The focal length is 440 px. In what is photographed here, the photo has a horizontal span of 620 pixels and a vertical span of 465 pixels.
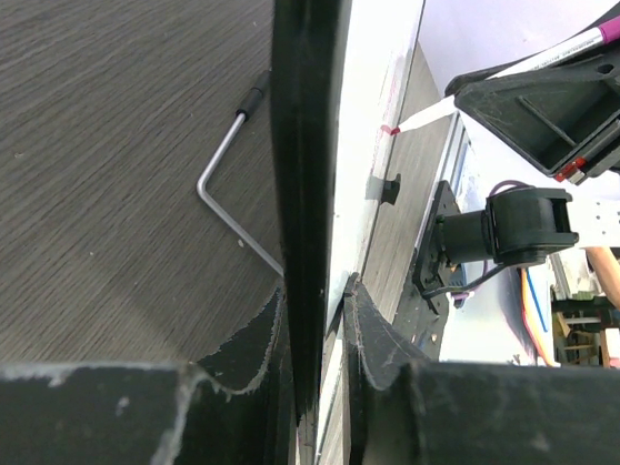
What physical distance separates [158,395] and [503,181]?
34.05 inches

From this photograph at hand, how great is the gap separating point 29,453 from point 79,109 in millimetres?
214

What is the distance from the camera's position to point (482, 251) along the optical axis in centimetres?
50.5

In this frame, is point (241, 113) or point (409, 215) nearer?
point (241, 113)

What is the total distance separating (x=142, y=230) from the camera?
0.739 feet

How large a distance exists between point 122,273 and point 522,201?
0.41m

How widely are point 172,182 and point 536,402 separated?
237 millimetres

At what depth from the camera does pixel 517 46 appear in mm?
644

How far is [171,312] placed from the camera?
23.1 centimetres

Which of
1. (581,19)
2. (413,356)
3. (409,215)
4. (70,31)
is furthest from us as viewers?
(581,19)

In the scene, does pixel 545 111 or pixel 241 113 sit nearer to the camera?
pixel 545 111

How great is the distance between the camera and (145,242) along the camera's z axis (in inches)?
8.88

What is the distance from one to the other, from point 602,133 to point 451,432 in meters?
0.28

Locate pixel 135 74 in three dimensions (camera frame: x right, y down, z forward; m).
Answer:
(-0.094, -0.085, 0.237)

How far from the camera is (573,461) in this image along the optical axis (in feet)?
0.10

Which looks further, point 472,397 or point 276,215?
point 276,215

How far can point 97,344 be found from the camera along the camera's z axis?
0.20 m

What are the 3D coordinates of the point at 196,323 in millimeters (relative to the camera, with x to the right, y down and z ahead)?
(-63, 50, 242)

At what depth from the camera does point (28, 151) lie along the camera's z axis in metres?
0.19

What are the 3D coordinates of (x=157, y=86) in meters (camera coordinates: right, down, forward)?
(-0.086, -0.082, 0.248)

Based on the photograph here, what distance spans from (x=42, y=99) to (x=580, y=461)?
0.23 meters

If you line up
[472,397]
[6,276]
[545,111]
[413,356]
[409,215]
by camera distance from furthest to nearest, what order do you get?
[409,215] > [545,111] > [6,276] > [413,356] > [472,397]

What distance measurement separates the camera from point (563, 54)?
24.0cm
